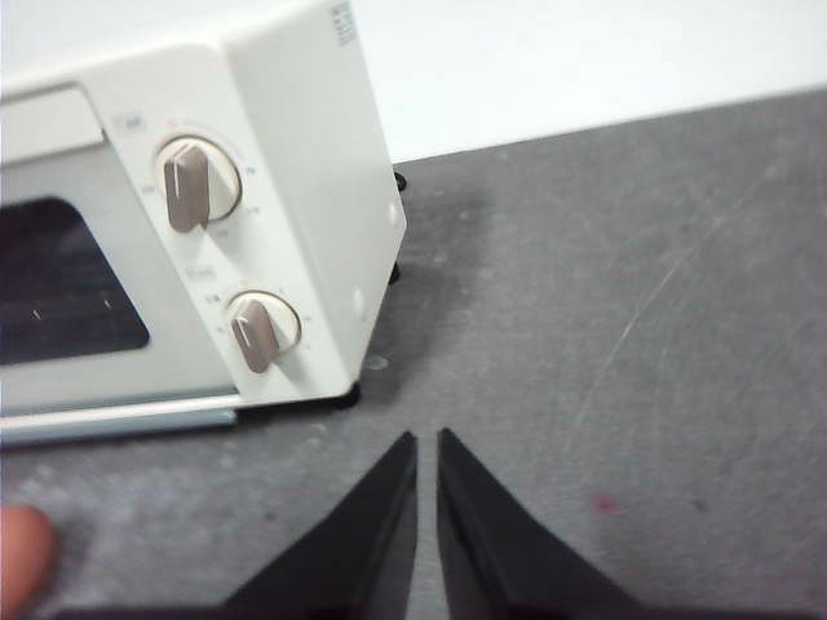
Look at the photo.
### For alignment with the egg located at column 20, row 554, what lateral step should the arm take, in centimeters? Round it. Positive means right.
-18

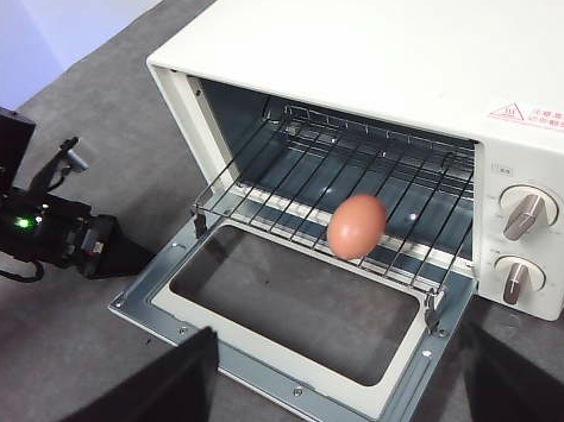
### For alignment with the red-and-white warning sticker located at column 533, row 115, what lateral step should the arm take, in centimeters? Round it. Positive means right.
12

